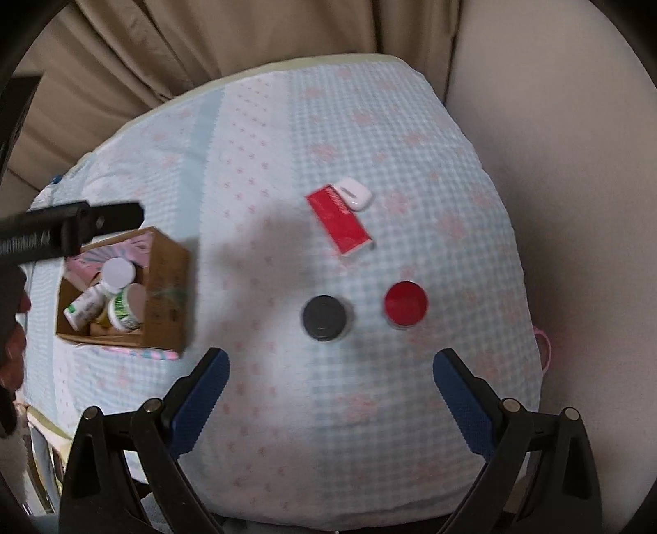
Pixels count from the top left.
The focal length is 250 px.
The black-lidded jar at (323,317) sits 26.8 cm from the camera.
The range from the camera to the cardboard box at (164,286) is 28.6 cm.
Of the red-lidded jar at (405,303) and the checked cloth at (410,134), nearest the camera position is the red-lidded jar.
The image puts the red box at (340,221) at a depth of 29.9 cm.
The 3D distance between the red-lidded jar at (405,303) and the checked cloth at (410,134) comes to 30.5 cm.
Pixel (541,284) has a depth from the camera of 37.3 cm.
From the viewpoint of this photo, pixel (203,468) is 25.1 cm away.
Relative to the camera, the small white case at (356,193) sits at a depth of 33.7 cm.
